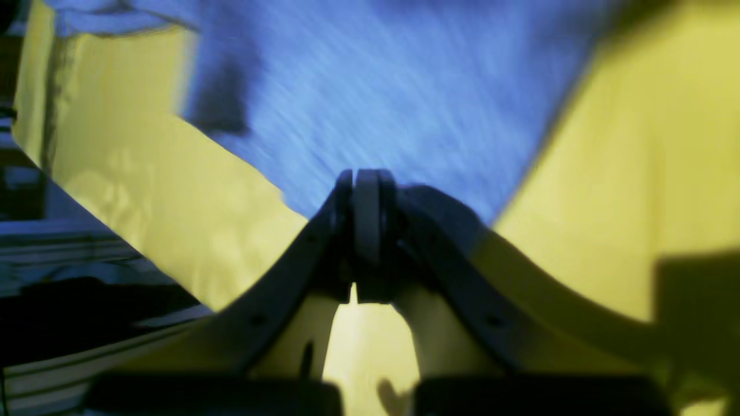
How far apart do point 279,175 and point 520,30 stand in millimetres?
126

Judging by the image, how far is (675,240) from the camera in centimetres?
8.8

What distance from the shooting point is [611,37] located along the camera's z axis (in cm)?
9.4

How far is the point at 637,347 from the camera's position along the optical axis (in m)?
0.092

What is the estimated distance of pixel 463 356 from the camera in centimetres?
6.4

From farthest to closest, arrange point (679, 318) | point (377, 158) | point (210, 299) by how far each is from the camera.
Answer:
point (210, 299) > point (377, 158) > point (679, 318)

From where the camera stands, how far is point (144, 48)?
250mm

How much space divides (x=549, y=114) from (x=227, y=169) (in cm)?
17.6

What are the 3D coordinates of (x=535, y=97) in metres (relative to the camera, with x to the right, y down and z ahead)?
(0.055, -0.037, 0.106)

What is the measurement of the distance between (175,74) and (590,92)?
0.255 m

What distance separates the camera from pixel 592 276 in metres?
0.099

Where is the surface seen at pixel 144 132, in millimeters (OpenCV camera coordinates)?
(-183, -61, 253)

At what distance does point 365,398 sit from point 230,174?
0.478 ft

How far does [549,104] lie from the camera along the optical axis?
4.10 inches

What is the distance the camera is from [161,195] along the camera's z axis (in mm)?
240

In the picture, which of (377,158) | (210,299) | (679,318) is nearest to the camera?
(679,318)

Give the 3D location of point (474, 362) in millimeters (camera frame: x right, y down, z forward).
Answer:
(19, 29, 59)

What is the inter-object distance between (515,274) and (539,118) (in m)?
0.053

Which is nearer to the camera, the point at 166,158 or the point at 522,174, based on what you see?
the point at 522,174

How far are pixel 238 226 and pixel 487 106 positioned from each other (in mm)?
153

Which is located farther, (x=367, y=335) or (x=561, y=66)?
(x=367, y=335)

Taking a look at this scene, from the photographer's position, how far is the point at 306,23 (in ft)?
0.513

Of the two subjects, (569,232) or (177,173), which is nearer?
(569,232)
